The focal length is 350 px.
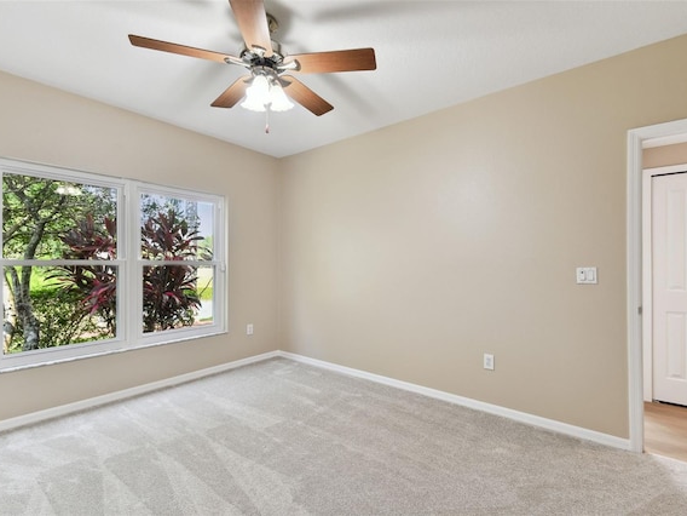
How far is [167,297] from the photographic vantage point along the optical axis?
3.60 meters

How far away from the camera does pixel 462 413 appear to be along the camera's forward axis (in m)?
2.78

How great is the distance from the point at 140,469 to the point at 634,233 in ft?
11.0

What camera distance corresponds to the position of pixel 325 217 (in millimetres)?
4064

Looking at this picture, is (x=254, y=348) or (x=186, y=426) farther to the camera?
(x=254, y=348)

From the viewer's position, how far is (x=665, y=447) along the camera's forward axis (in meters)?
2.27

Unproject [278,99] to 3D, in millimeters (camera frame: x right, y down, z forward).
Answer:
(-400, -980, 2165)

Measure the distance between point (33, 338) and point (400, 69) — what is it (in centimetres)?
347

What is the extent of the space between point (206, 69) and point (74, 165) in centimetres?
142

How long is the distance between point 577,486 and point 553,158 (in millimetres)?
2098

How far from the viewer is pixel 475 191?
2.91 m

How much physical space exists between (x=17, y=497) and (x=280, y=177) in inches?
144

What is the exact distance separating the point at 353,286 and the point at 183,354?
6.22ft

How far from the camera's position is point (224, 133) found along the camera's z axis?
374 cm

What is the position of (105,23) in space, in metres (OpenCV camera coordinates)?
(-1.38, -1.36, 2.05)

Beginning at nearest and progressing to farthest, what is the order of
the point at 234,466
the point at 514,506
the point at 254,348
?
1. the point at 514,506
2. the point at 234,466
3. the point at 254,348

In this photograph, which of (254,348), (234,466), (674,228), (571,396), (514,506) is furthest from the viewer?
(254,348)

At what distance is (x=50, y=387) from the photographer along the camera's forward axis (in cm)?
278

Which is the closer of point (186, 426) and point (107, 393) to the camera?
point (186, 426)

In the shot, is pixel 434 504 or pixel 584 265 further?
pixel 584 265

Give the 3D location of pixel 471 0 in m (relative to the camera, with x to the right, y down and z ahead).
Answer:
(0.68, -1.36, 1.82)

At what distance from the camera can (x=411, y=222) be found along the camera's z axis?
3.31 metres

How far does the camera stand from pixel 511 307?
2.73 metres
